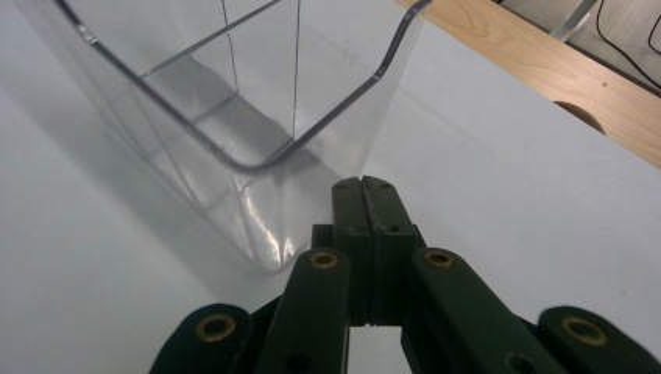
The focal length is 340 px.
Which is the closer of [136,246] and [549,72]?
[136,246]

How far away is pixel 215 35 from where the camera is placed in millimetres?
206

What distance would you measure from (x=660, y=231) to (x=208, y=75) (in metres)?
0.254

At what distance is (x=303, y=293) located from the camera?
6.1cm

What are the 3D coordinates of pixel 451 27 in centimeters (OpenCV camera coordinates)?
(9.6, -12.6, 26.7)

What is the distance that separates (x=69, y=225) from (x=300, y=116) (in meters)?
0.116

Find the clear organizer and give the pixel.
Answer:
(258, 117)

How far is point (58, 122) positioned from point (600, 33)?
5.679ft

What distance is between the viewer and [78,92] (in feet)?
0.574

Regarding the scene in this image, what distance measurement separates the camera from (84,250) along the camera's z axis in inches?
5.45

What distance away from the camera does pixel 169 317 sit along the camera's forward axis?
13.0 cm

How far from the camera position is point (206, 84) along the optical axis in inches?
7.33

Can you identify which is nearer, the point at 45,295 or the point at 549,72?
the point at 45,295

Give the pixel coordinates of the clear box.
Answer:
(234, 94)

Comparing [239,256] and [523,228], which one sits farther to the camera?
[523,228]

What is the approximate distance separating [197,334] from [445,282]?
0.145ft

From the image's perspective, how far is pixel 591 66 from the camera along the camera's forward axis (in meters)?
0.265

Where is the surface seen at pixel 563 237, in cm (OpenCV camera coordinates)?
(11.6, 2.5, 16.7)

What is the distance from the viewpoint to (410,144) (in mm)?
183
